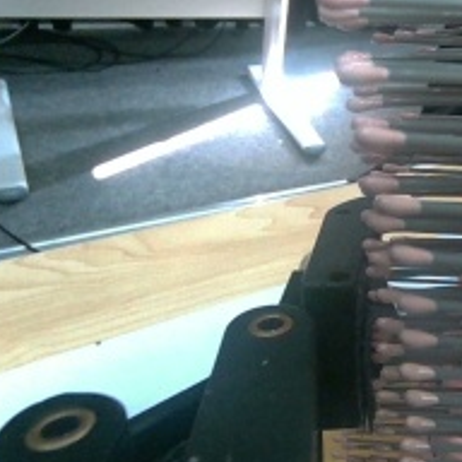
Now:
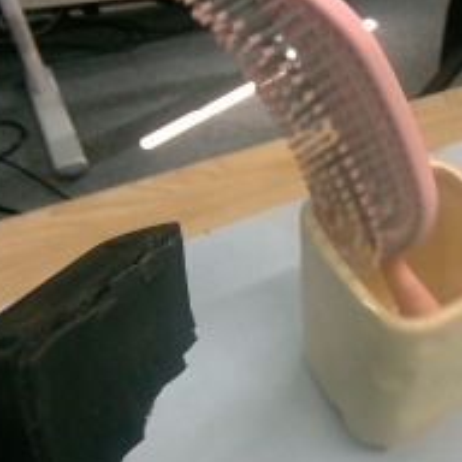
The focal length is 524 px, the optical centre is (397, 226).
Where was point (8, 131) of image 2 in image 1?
out of view
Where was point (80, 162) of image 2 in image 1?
[20, 186]
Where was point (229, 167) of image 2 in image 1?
[153, 244]
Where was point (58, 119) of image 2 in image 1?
[4, 136]
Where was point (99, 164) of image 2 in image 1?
[42, 190]
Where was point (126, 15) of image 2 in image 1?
[100, 35]
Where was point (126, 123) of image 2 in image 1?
[80, 148]
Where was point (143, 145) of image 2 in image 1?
[94, 174]
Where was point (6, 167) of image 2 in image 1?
out of view
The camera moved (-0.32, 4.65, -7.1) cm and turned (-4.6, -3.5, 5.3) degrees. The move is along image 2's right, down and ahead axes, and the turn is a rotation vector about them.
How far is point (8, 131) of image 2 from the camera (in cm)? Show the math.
Match in image 1: out of view, so can't triangulate
Depth by eye ≈ 133.5 cm
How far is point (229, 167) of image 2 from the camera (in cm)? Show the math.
Match in image 1: (153, 244)
Lens distortion: small
Without the rotation = (153, 244) rotated by (4.6, 3.5, -5.3) degrees = (192, 222)
Shift in y = 222 - 167 = 55 px
Pixels from centre = 222 - 226 = -4 px
Depth = (focal length * move down - pixels from centre * move ahead) / shift = (524 * 4.65 - (-4) * (-7.1)) / 55 = (2436.6 - 28.4) / 55 = 2408.2 / 55 = 43.8 cm
